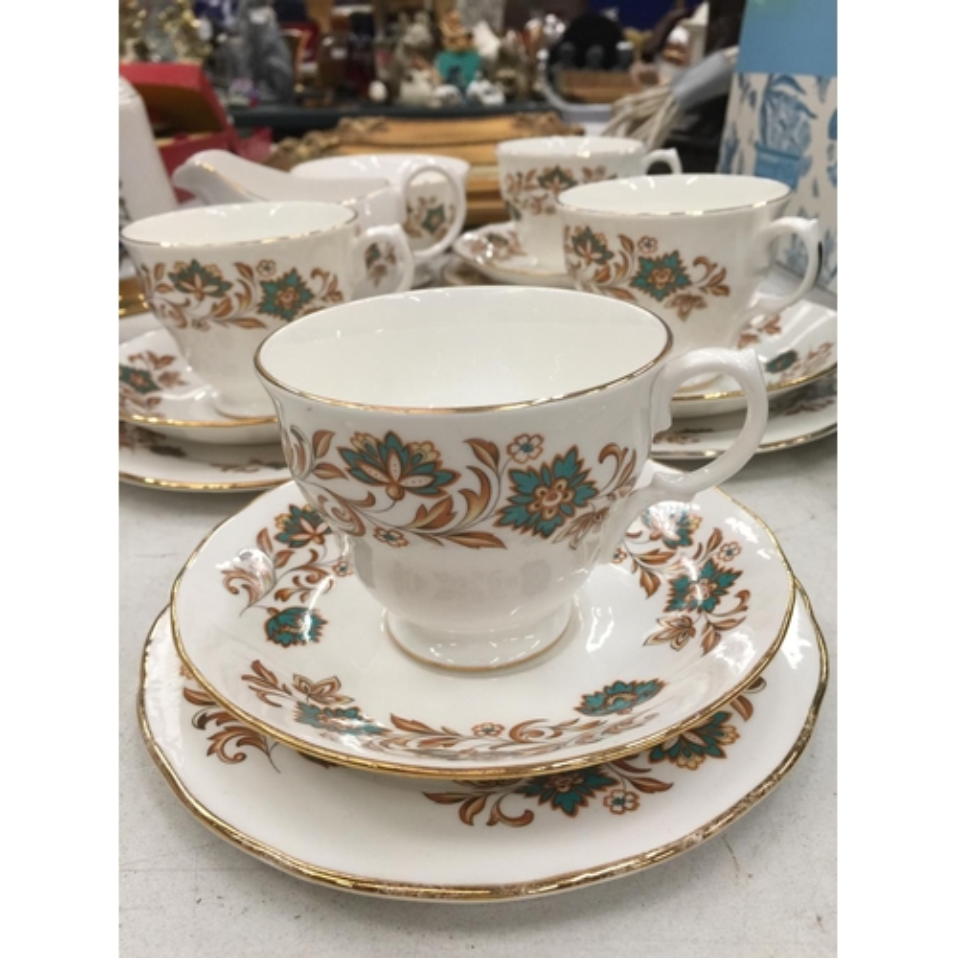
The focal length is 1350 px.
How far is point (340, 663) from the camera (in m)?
0.328
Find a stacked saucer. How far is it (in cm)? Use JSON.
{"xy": [497, 740], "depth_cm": 29.5}
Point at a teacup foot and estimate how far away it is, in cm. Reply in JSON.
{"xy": [478, 642], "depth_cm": 32.9}
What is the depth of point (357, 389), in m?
0.362
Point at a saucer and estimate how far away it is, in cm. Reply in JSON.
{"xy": [489, 811], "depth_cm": 28.6}
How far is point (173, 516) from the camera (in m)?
0.418
